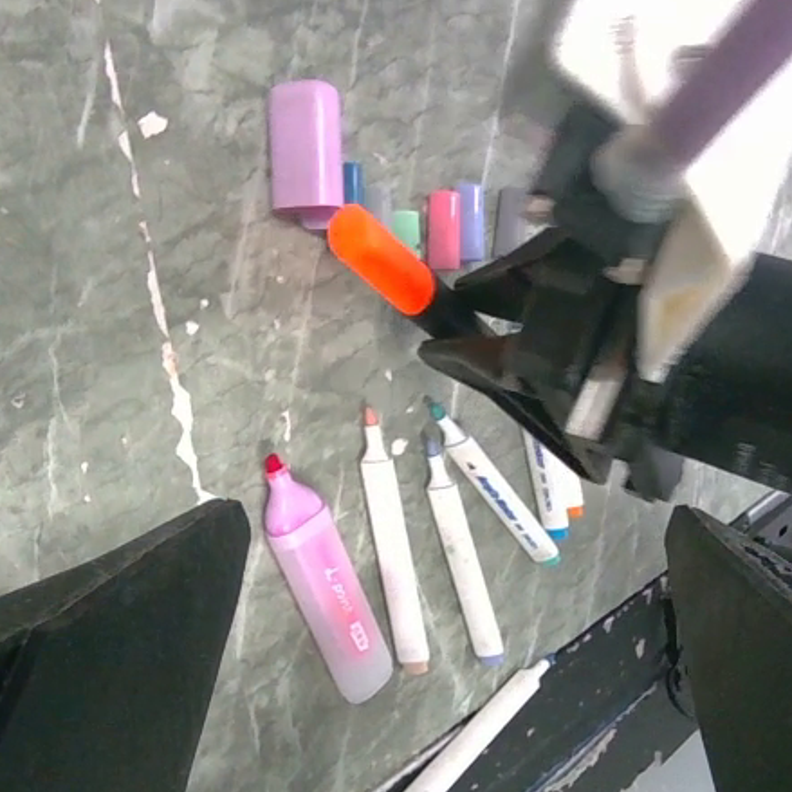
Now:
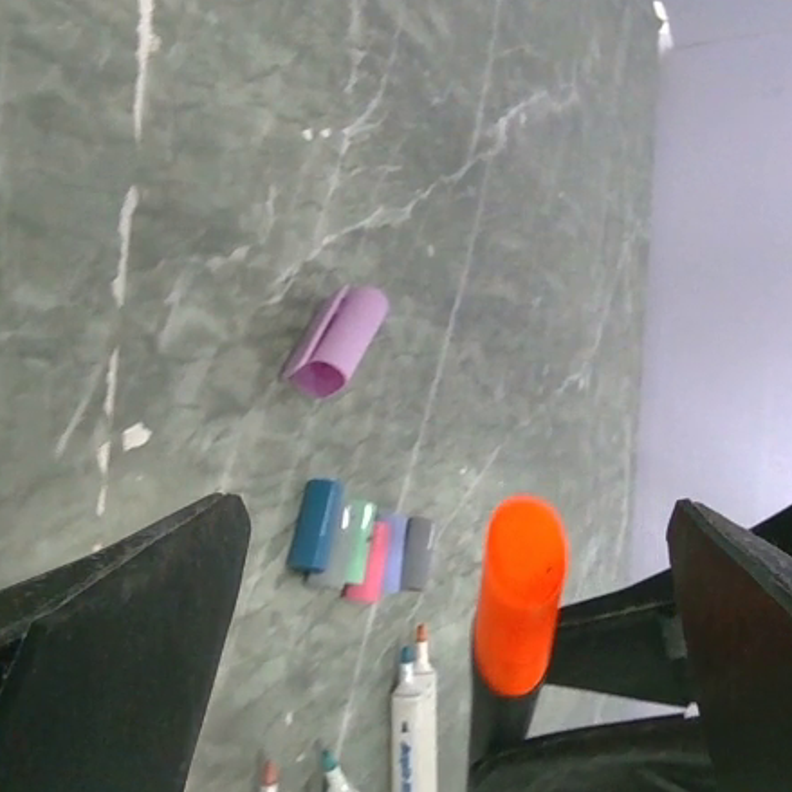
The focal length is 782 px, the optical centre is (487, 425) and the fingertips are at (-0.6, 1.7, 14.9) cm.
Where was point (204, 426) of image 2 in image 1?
[224, 109]
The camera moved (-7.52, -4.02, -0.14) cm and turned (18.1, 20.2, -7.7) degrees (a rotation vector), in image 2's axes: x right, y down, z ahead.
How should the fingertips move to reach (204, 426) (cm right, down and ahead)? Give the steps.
Match in image 1: (224, 109)
Lens distortion: small
Without the rotation = (224, 109) rotated by (-18.1, -20.2, 7.7) degrees = (-62, 286)
Shift in x = -62 - 204 = -266 px
Pixels from centre = -62 - 487 = -549 px
Depth = (focal length · move right - pixels from centre · move ahead) / shift = (782 · (-7.52) - (-549) · (-0.14)) / (-266) = (-5880.64 - 76.86) / (-266) = -5957.5 / (-266) = 22.4 cm
Right of the camera = (x - centre x) · depth / focal length = (204 - 487) · 22.4 / 782 = -8.1 cm
Down from the camera = (y - centre y) · depth / focal length = (426 - 425) · 22.4 / 782 = 0.0 cm
From the fingertips = (right, down, depth) - fingertips = (-8.1, 0.0, 22.4) - (-0.6, 1.7, 14.9) = (-7.5, -1.7, 7.5) cm
Would the fingertips close on that exact spot? no
